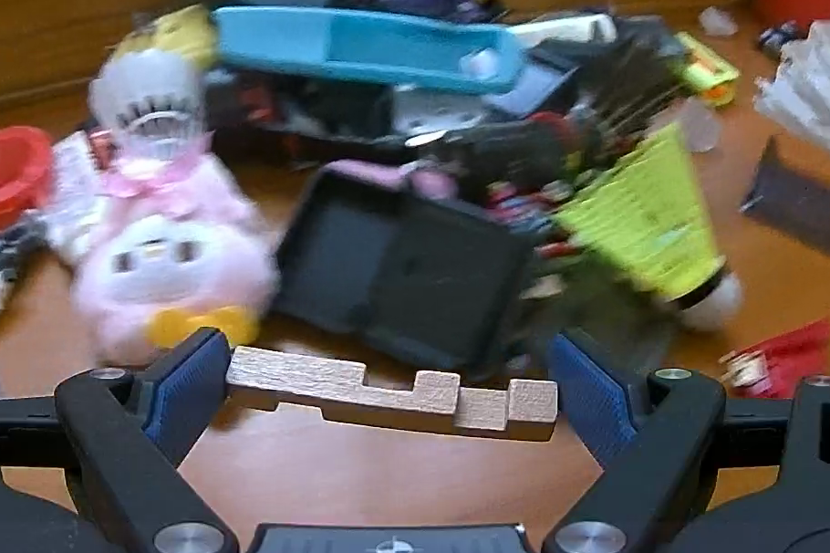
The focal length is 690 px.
Question: How long would a straight line from the wooden desk at x=341, y=464 to the yellow-green shuttlecock at x=648, y=227 be?
Answer: 14.8cm

Question: How long would a straight line from the black tray at x=405, y=282 to the pink plush toy at x=162, y=263 be?
Answer: 8.9cm

Question: What gripper opening do I need for the black tray at x=405, y=282?
Answer: 6.2cm

Question: Measure the black tray at x=405, y=282 for me, longest side.
Answer: 9.7cm

Question: What's the distance from my viewpoint to the black tray at x=405, y=282?
Answer: 25.4cm

Question: How much length does the blue case at x=370, y=49 have?
Answer: 14.9cm

